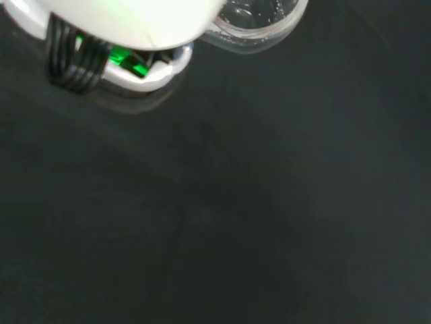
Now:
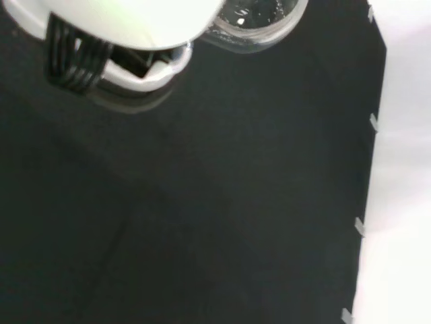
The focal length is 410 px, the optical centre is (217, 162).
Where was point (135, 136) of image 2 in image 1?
[176, 134]
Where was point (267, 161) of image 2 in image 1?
[321, 138]
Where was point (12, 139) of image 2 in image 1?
[57, 157]
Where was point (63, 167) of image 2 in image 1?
[110, 176]
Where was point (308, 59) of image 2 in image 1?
[350, 23]
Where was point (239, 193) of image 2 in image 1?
[295, 176]
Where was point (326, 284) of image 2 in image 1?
[410, 258]
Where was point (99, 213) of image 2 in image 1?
[152, 216]
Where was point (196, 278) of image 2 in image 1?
[263, 268]
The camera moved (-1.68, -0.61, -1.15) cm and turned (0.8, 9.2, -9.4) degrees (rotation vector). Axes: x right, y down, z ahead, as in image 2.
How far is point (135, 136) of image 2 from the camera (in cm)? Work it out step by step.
In image 1: (176, 134)
Lens distortion: small
Without the rotation = (176, 134) rotated by (-0.8, -9.2, 9.4) degrees = (113, 127)
Shift in x = 113 - 135 = -22 px
Pixels from centre = 113 - 217 = -104 px
Depth = (focal length × move right - pixels from centre × move ahead) / shift = (410 × (-1.68) - (-104) × (-1.15)) / (-22) = (-688.8 - 119.6) / (-22) = -808.4 / (-22) = 36.7 cm
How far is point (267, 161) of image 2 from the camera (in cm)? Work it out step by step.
In image 1: (321, 138)
Lens distortion: small
Without the rotation = (321, 138) rotated by (-0.8, -9.2, 9.4) degrees = (255, 156)
Shift in x = 255 - 267 = -12 px
Pixels from centre = 255 - 217 = 38 px
Depth = (focal length × move right - pixels from centre × move ahead) / shift = (410 × (-1.68) - 38 × (-1.15)) / (-12) = (-688.8 - (-43.7)) / (-12) = -645.1 / (-12) = 53.8 cm
